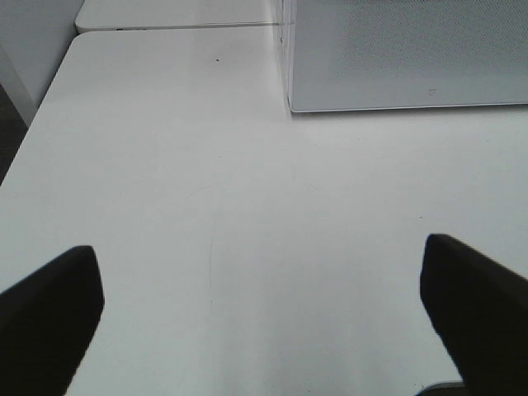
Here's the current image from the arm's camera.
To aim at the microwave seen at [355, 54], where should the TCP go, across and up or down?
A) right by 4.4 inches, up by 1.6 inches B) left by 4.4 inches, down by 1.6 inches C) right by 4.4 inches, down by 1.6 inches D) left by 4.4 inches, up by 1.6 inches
A

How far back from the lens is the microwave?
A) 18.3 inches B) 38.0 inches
A

